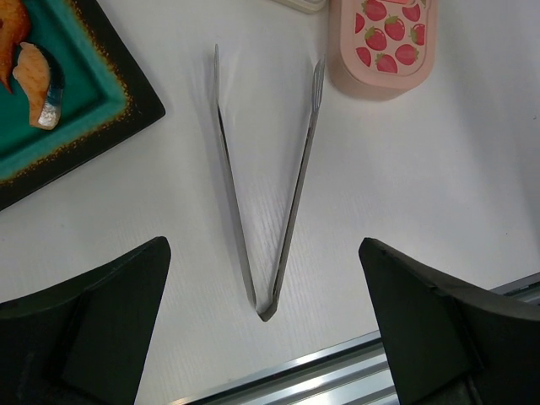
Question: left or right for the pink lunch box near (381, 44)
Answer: Right, I think.

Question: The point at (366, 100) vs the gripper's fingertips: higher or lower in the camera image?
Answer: In the camera image, the point at (366, 100) appears higher than the gripper's fingertips.

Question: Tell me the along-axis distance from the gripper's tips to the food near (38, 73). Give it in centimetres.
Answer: 19.7 cm in the pointing direction.

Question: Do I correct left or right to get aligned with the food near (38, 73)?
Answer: It's left for the food near (38, 73).

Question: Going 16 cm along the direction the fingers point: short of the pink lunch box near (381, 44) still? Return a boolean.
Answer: True

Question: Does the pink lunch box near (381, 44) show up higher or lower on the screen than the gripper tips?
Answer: In the picture, the pink lunch box near (381, 44) appears higher than the gripper tips.

